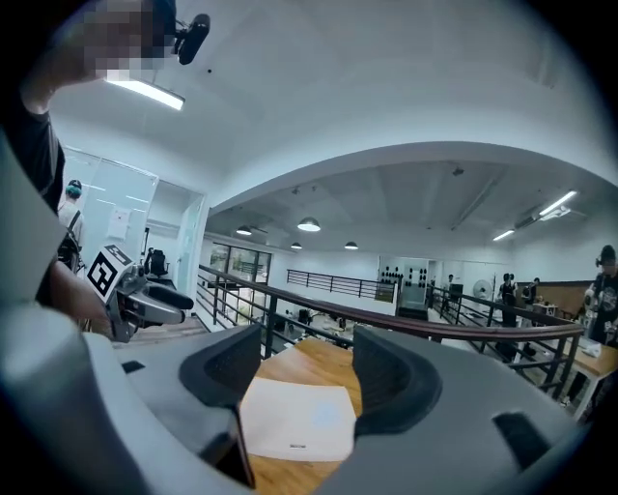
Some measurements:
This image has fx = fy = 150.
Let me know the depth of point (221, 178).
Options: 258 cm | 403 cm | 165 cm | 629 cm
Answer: 258 cm
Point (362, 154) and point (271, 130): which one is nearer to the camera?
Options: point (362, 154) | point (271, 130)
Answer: point (362, 154)
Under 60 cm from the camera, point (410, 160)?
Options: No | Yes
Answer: No
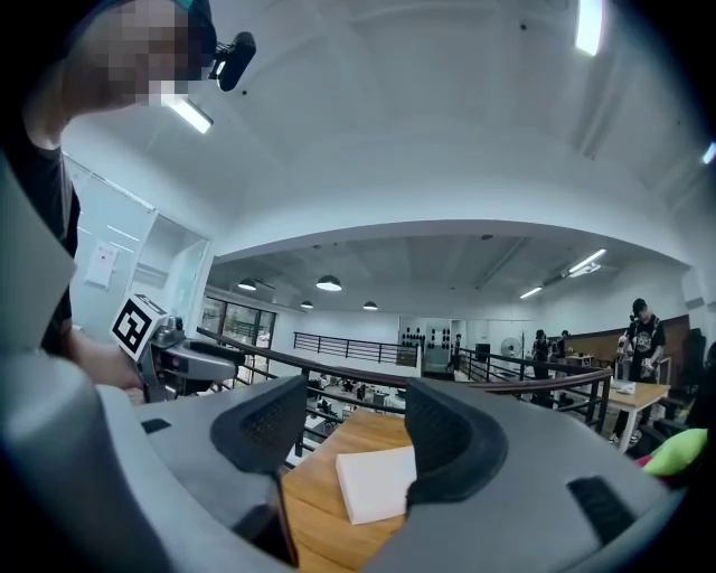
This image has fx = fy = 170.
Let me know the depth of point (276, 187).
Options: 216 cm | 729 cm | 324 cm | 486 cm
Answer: 216 cm
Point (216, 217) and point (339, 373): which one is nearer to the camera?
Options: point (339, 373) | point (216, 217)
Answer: point (339, 373)
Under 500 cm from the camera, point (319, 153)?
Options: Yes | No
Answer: Yes
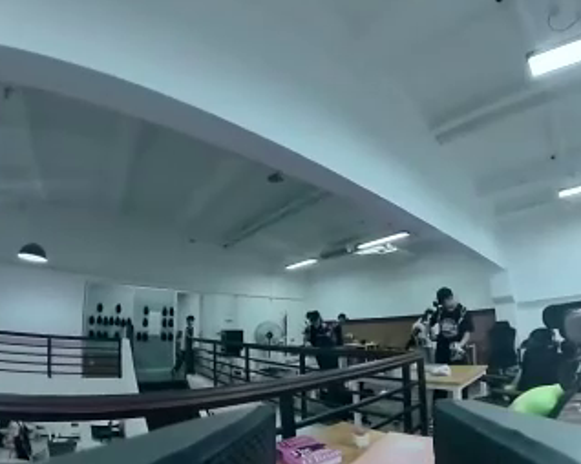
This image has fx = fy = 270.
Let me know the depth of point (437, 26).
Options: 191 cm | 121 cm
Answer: 191 cm
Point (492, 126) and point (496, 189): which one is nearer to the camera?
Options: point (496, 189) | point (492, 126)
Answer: point (492, 126)
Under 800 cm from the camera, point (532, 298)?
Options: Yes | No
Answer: Yes
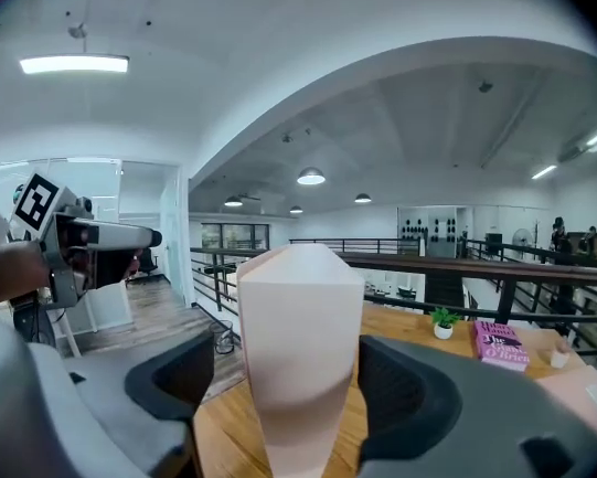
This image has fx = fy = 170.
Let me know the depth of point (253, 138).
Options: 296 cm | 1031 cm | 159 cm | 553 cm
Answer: 159 cm
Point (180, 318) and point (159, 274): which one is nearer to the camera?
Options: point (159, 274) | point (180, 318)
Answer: point (180, 318)
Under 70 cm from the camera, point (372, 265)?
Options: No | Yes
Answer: No
